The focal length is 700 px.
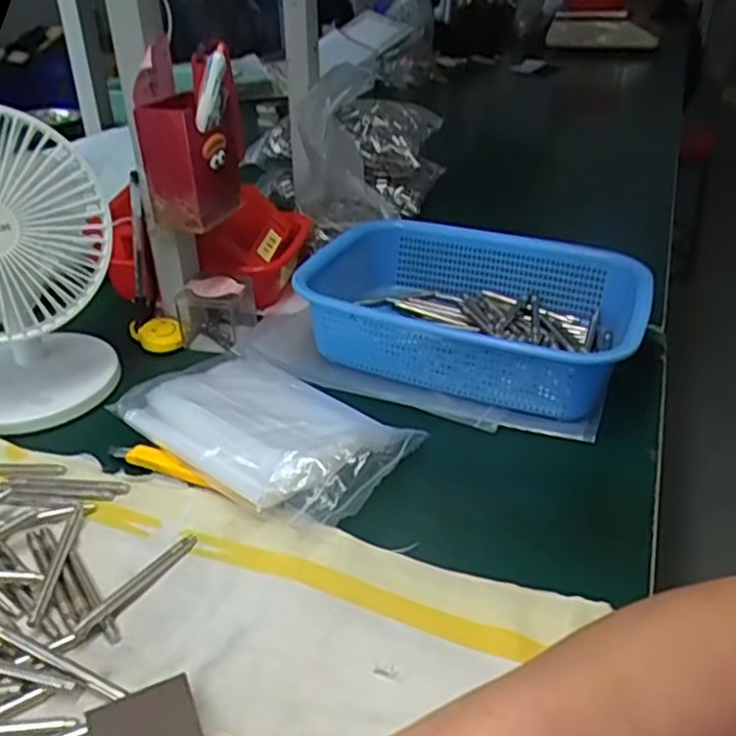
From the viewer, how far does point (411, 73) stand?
2.190m

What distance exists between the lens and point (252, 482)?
46.9cm

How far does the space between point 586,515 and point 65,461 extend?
383mm

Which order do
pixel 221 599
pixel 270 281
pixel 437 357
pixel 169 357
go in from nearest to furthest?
pixel 221 599 < pixel 437 357 < pixel 169 357 < pixel 270 281

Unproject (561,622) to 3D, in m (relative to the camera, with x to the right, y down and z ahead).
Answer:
(0.109, 0.144, 0.399)

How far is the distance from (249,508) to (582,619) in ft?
0.714

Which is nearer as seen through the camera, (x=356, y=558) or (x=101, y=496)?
(x=356, y=558)

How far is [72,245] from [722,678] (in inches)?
20.20

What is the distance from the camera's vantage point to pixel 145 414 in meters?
0.542

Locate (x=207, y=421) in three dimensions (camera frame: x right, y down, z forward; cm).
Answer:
(-11.7, 3.9, 51.3)

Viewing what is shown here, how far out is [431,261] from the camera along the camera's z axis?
2.416ft

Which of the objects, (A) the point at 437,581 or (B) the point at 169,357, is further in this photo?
(B) the point at 169,357

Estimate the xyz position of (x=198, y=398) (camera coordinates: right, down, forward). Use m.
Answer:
(-0.129, 0.023, 0.536)

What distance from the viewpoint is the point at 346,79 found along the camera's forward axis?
869 mm

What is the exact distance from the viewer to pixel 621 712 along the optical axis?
296mm

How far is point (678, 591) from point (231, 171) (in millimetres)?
499

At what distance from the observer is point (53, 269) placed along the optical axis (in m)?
0.553

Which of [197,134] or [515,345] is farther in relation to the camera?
[197,134]

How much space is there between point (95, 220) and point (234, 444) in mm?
215

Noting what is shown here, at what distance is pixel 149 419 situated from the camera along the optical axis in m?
0.538

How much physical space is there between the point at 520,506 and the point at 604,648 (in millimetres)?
171

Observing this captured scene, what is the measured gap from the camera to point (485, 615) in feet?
1.330

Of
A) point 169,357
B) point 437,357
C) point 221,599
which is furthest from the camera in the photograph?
point 169,357
